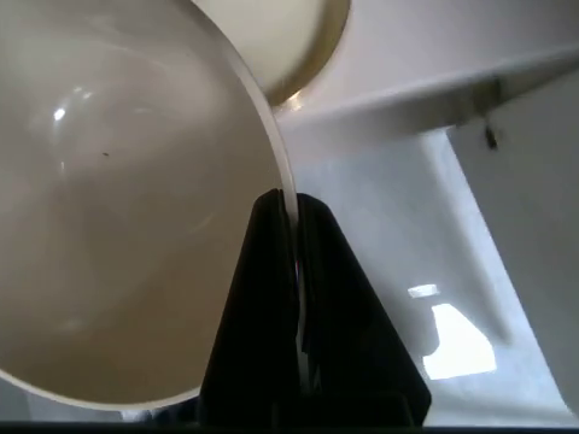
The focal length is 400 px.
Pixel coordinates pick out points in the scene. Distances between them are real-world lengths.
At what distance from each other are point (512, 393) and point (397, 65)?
655 millimetres

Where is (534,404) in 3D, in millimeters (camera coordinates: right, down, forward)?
(405, 311, 682)

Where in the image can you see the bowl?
(58, 192)

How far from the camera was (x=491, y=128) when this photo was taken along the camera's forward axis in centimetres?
43.6

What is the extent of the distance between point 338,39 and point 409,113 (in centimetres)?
31.6

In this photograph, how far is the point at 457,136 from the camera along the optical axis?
525 millimetres

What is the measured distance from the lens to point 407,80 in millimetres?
252

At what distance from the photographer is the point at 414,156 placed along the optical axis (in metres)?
0.662

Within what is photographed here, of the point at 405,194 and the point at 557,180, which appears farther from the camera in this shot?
the point at 405,194

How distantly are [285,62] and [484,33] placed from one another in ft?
0.397

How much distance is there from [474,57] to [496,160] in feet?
0.784

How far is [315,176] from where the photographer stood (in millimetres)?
676

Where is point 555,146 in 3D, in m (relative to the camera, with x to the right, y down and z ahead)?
(0.221, -0.059, 0.344)

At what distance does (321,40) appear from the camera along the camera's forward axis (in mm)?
255

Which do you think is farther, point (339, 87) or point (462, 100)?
point (462, 100)

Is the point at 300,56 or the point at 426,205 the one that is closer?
the point at 300,56

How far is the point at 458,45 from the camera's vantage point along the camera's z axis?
0.247 metres

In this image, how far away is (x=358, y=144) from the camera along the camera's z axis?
0.553 meters
